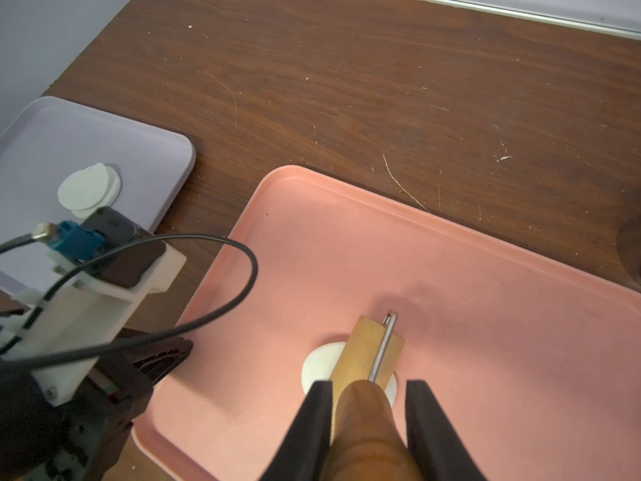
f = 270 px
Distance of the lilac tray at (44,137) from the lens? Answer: Roughly 426 mm from the viewpoint.
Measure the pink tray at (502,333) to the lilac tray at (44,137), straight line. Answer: Roughly 603 mm.
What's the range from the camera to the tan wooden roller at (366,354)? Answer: The depth is 189 mm.
